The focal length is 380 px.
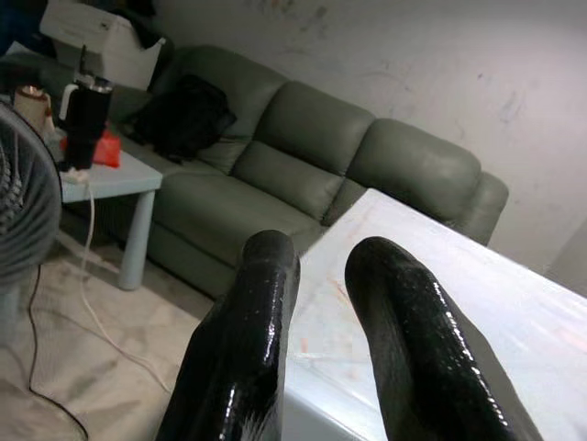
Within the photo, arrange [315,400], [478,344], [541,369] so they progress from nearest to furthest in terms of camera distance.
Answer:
[478,344] < [315,400] < [541,369]

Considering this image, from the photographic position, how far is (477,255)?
789 millimetres

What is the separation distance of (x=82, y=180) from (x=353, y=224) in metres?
0.70

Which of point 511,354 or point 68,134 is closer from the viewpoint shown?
point 511,354

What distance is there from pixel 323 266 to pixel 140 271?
1044 mm

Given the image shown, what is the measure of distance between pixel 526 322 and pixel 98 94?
1025 millimetres

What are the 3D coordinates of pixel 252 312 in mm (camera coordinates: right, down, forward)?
(-8, 16, 63)

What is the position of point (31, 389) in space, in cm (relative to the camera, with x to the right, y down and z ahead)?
(-62.2, 39.7, 86.3)

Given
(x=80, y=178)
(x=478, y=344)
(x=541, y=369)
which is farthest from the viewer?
(x=80, y=178)

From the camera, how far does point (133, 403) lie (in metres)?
0.92

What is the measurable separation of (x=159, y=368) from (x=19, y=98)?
0.80 metres

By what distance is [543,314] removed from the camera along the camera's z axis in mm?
608

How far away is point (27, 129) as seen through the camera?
356 millimetres

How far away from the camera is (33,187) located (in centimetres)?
37.5

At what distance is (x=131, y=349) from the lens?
106.3cm

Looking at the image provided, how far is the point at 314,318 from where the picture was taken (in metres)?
0.32

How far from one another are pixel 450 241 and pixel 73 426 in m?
0.93

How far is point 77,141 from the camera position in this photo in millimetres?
951

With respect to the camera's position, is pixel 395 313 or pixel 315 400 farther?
pixel 315 400

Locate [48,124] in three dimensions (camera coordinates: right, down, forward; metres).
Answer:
(-0.680, -0.257, 1.005)

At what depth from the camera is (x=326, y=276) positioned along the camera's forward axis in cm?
40.6

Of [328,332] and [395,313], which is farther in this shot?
[328,332]

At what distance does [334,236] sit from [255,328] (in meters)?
0.47
